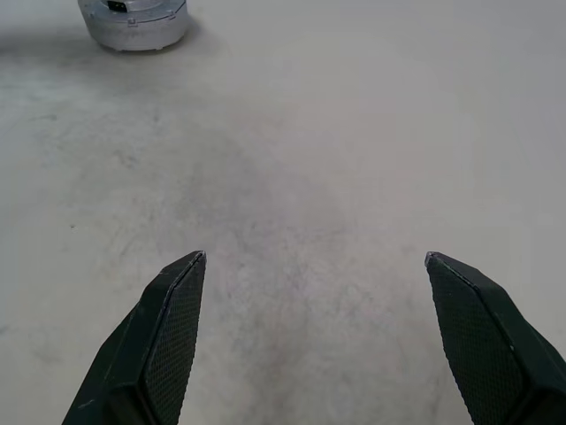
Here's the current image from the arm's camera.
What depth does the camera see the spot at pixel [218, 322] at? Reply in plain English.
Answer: The spot at pixel [218, 322] sits 15.3 cm from the camera.
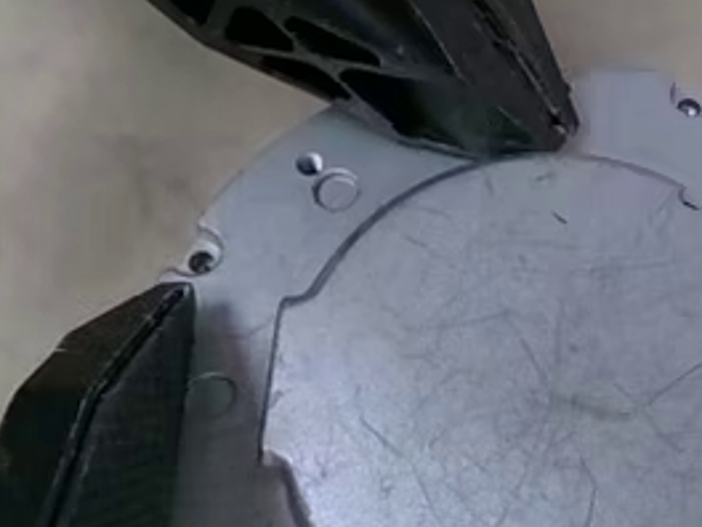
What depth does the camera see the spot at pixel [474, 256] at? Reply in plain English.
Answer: The spot at pixel [474, 256] sits 10.4 cm from the camera.
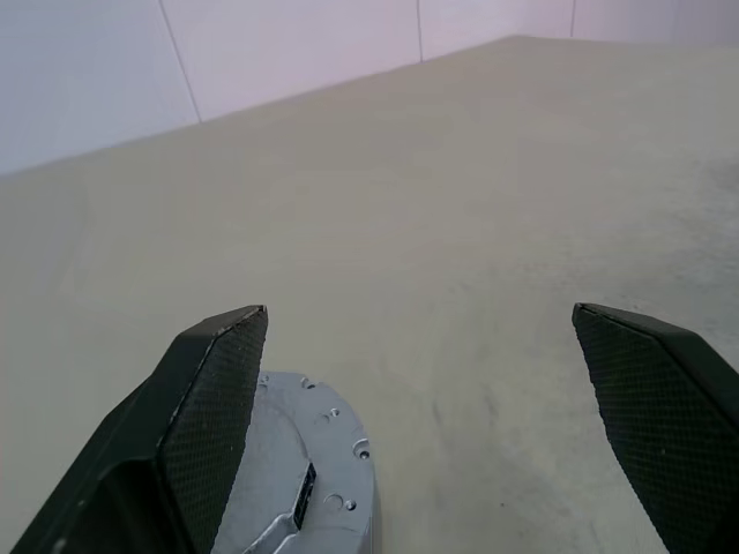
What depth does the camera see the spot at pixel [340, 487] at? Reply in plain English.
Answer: The spot at pixel [340, 487] sits 12.4 cm from the camera.
